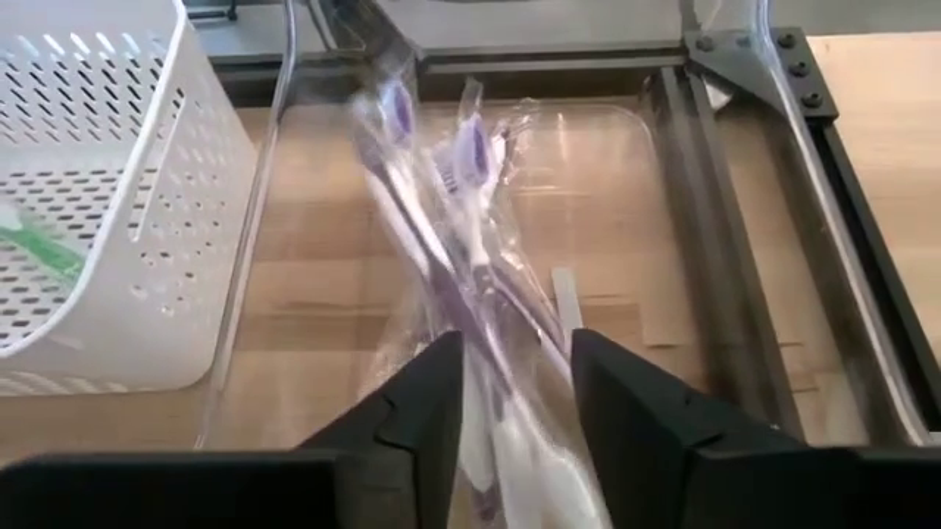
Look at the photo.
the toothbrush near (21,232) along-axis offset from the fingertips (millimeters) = 115
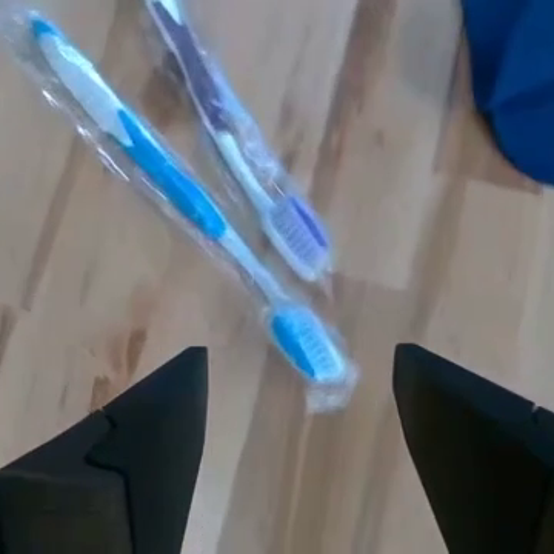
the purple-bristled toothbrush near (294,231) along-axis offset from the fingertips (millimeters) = 80
